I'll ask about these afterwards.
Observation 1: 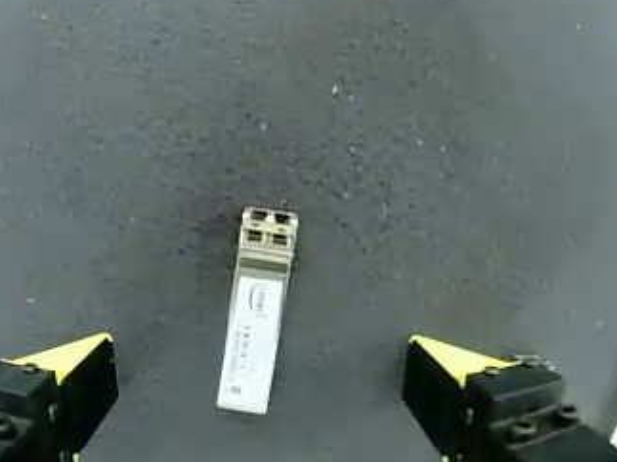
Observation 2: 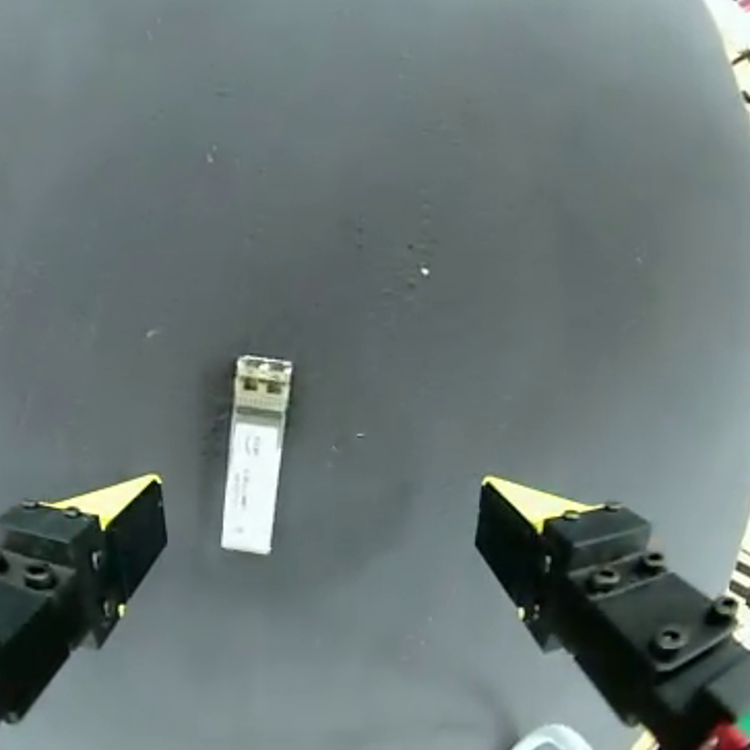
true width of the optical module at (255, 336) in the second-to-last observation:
14 millimetres.
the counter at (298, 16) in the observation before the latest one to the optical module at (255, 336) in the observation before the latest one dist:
92 millimetres.
